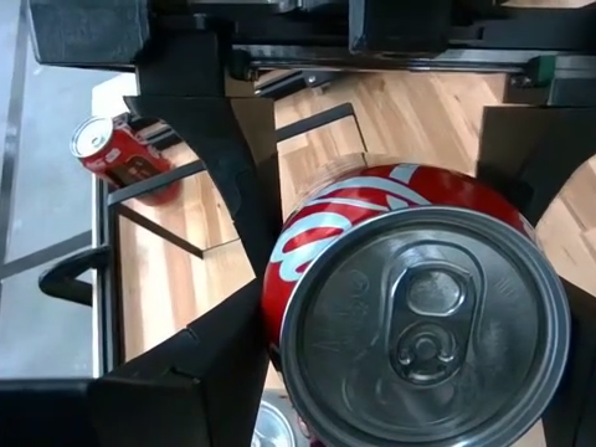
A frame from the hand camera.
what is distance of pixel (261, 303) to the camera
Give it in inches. Around 3.5 inches.
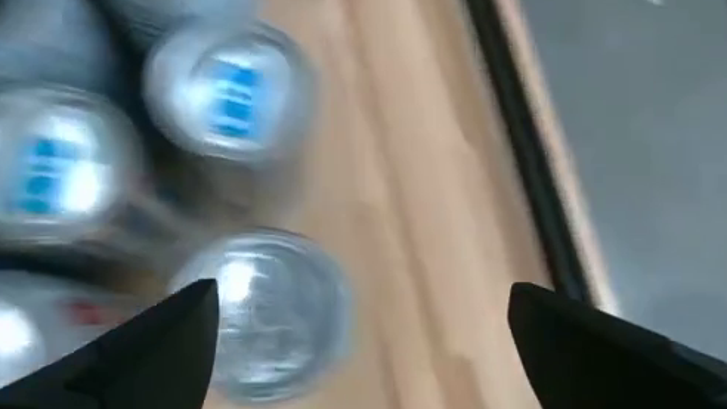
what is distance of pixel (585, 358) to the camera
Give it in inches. Around 3.2 inches.
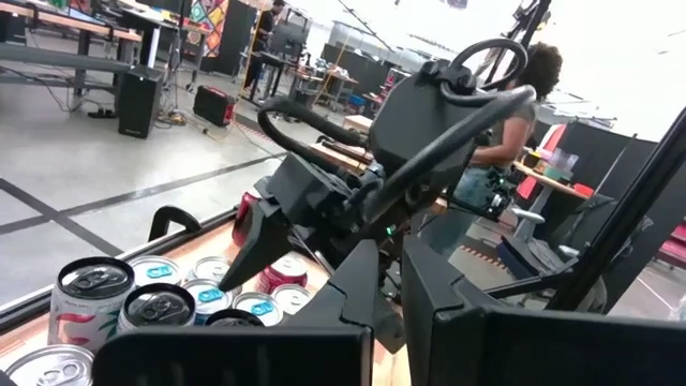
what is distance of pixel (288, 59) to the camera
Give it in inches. Around 204.6 inches.
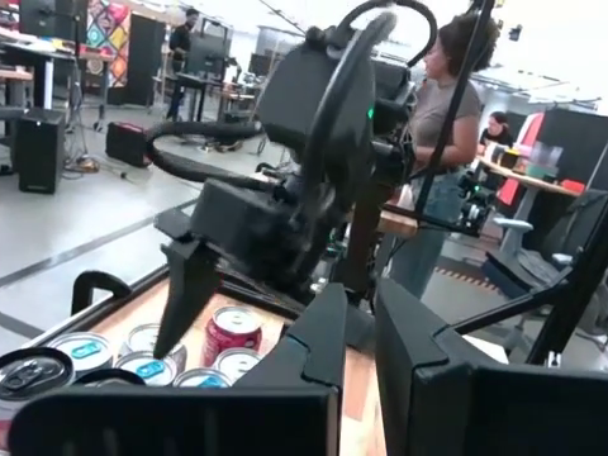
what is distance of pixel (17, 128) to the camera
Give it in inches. Around 120.2 inches.
